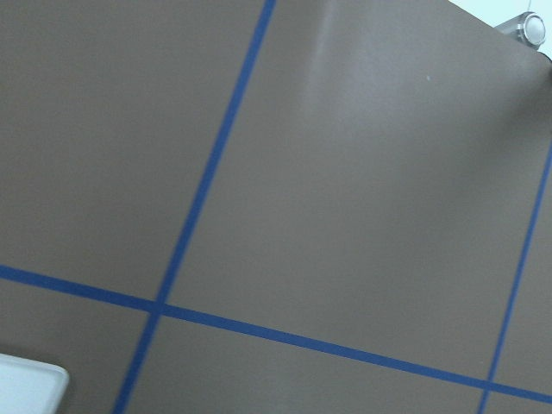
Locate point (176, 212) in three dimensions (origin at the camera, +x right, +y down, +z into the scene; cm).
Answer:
(-8.8, 0.3, 35.1)

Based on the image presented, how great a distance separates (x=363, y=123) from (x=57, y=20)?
287 mm

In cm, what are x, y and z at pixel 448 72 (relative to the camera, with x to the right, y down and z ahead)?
(19.1, -15.3, 44.7)

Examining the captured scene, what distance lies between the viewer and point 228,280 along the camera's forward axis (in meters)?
0.368

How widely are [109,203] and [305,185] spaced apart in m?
0.178

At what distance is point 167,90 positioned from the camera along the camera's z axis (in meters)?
0.348

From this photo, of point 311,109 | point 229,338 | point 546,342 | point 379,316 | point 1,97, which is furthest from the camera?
point 546,342

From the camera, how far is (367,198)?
0.416 meters

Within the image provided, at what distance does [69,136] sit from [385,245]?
0.314m

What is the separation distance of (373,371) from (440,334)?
92mm

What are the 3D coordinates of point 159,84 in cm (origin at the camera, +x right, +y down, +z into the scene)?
(-10.0, -10.7, 34.5)

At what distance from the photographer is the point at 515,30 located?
484 mm

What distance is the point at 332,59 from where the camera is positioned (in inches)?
15.73

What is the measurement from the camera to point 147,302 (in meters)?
0.344

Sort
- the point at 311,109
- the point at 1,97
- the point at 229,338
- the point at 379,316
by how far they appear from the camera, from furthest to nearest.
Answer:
the point at 379,316 → the point at 311,109 → the point at 229,338 → the point at 1,97

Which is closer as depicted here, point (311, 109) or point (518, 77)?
point (311, 109)

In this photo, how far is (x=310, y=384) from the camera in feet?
1.306

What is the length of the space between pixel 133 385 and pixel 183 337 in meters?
0.056

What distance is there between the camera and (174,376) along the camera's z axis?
35.4cm

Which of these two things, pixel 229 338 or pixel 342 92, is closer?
pixel 229 338

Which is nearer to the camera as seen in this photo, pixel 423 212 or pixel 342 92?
pixel 342 92

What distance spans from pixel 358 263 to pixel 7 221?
12.36 inches

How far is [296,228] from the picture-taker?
0.390 m
